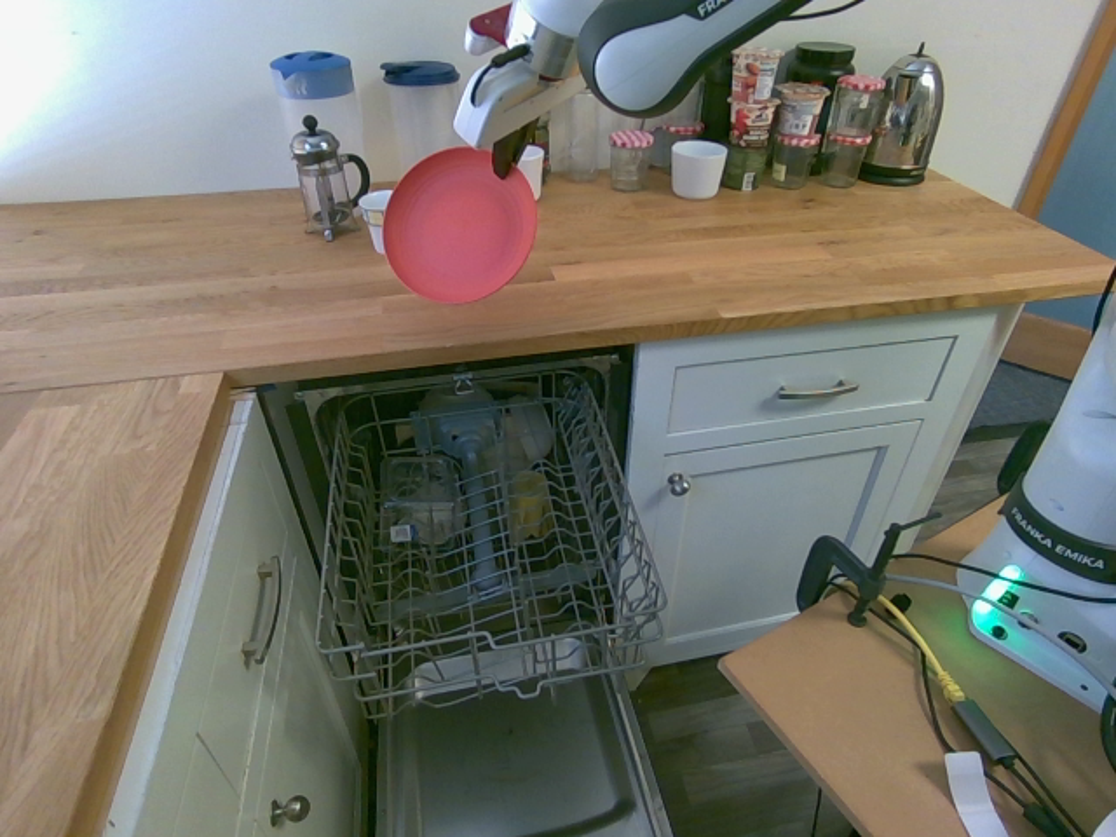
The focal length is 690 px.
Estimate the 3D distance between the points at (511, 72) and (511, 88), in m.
0.015
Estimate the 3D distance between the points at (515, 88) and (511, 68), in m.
0.018
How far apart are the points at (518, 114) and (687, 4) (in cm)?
24.7
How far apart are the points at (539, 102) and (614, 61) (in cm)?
20.2
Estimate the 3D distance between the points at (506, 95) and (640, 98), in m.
0.159
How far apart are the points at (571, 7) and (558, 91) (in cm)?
13.2
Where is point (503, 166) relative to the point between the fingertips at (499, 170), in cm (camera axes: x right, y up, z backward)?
0.6, -0.4, 2.2
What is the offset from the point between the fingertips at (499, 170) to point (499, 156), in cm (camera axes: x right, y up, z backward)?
0.3, 0.5, 3.1
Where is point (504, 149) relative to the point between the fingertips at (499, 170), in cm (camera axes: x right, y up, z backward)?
1.0, 0.8, 4.6
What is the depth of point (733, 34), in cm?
52.2
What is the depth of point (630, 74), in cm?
55.6
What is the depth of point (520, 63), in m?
0.670
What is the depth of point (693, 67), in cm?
54.8
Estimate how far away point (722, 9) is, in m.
0.513
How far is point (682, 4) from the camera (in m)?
0.517
